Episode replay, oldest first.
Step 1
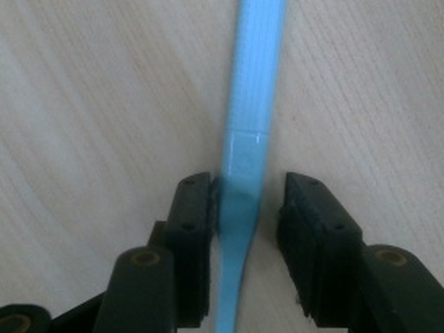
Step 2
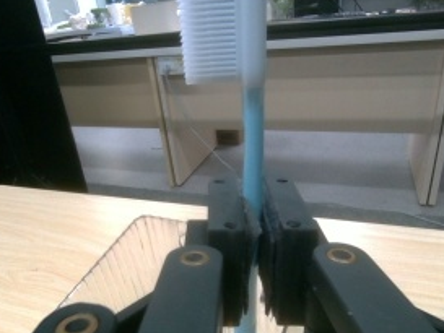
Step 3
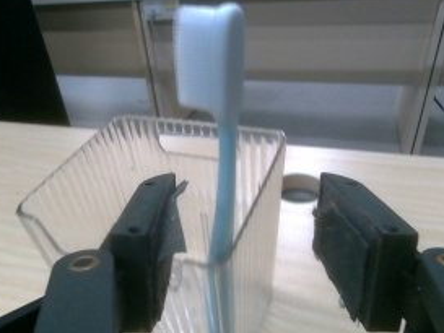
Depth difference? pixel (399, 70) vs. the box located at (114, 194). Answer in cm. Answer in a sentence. How much farther pixel (399, 70) is than the box located at (114, 194) from the camera: 110.5cm.
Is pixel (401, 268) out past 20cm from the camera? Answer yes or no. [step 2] Yes
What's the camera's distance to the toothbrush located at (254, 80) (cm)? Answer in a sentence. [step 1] The toothbrush located at (254, 80) appears at a camera distance of 9.8cm.
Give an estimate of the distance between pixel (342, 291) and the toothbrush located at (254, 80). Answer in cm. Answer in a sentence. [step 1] The straight-line distance between pixel (342, 291) and the toothbrush located at (254, 80) is 5.8cm.
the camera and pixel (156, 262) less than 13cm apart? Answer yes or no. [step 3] Yes
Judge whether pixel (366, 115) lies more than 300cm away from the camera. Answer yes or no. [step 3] No
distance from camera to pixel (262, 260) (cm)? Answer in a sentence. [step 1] From the lens, pixel (262, 260) is about 11.1cm away.
